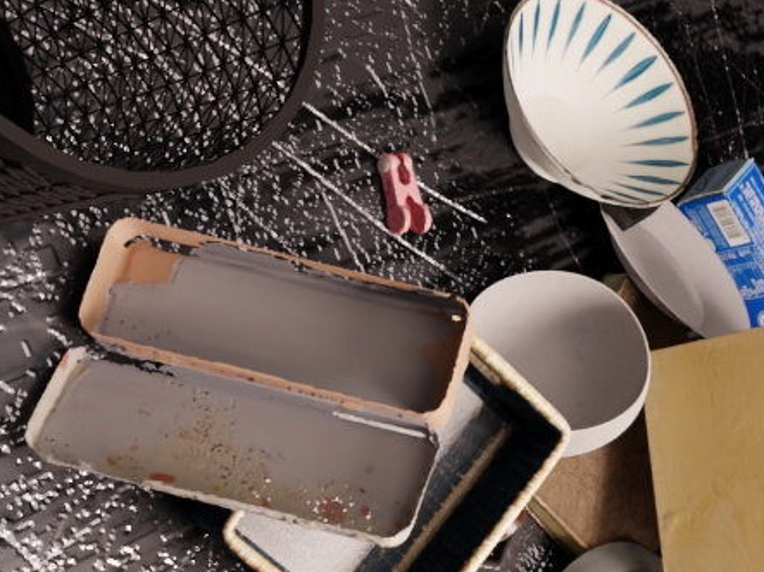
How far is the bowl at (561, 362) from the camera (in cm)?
108.7
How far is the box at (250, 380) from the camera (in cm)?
86.4
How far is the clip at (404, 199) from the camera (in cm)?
107.2
